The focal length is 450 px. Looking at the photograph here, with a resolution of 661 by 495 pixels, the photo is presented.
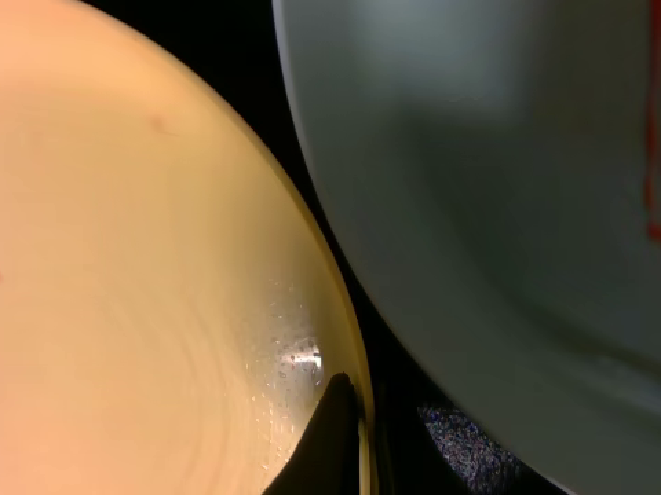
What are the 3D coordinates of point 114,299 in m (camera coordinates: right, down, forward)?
(-0.051, 0.012, 0.108)

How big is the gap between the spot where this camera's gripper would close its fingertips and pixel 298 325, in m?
0.021

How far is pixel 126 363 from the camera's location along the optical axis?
111 mm

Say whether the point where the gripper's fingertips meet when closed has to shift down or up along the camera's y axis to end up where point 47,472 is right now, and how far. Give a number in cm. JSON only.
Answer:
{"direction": "down", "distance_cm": 2.7}

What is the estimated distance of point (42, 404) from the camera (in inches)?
4.77

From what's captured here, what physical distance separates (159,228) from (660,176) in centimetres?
10.2

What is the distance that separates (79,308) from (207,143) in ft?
0.178

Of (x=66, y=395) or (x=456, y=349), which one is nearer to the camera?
(x=456, y=349)

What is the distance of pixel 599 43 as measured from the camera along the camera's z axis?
7.6 centimetres

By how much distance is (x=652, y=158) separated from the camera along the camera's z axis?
0.255 feet

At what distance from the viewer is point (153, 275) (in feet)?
0.341

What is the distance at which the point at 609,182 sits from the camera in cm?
8.0

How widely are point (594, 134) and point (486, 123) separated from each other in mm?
19

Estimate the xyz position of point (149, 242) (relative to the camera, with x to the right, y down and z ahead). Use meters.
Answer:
(-0.041, -0.001, 0.103)

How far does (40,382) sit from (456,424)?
106mm

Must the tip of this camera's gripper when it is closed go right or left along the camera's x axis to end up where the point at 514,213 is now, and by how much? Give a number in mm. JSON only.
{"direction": "right", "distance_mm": 31}

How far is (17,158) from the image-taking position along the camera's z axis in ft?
0.357

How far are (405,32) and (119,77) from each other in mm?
61

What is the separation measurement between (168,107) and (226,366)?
0.191ft

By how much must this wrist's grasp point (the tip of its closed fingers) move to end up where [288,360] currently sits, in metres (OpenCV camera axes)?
(-0.014, -0.010, 0.004)

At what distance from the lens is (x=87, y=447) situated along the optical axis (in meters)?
0.120

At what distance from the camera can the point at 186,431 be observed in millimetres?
110

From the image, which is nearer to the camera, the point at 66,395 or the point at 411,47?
the point at 411,47

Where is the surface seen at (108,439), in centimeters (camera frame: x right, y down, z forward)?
(-5.7, 4.9, 11.7)

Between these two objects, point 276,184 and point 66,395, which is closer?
point 276,184
